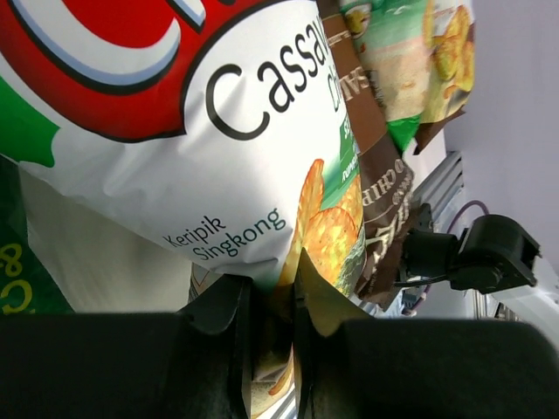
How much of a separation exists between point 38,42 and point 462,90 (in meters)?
0.475

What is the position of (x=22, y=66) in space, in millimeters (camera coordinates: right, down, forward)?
(-48, -27, 63)

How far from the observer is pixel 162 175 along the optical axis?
3.03 inches

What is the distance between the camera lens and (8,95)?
65mm

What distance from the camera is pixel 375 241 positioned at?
0.288 metres

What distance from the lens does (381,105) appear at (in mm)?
305

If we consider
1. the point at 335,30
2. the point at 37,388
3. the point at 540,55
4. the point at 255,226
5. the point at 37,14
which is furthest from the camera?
the point at 540,55

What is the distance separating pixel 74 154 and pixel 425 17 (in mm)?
295

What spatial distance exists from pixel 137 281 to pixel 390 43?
26.4cm

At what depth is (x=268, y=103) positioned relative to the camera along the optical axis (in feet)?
0.273

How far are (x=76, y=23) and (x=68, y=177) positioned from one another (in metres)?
0.032

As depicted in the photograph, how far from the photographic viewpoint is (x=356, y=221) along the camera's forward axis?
0.162 meters

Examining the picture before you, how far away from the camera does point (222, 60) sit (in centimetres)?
7.5

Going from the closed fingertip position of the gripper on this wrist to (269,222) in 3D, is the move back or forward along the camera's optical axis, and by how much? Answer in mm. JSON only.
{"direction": "back", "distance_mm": 61}

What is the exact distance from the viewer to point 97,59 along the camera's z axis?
0.215 ft

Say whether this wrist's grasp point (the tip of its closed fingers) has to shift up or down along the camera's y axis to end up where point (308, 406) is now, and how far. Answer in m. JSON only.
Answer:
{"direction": "down", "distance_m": 0.028}

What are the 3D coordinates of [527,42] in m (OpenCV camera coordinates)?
(0.393, -0.272, 0.537)

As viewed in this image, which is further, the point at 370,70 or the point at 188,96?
the point at 370,70

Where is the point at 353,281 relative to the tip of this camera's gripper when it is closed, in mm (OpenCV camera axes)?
(42, 19, 41)

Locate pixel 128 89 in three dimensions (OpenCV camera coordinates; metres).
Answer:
(-0.031, -0.025, 0.069)

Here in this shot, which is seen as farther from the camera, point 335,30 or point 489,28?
point 489,28

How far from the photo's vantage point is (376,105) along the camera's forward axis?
0.289 m

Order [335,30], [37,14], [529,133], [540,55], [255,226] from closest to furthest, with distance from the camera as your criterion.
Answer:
1. [37,14]
2. [255,226]
3. [335,30]
4. [540,55]
5. [529,133]

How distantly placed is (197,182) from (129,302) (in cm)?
15.5

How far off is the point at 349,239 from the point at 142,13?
0.408 ft

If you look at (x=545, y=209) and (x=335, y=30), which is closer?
(x=335, y=30)

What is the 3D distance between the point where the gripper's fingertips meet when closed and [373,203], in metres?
0.153
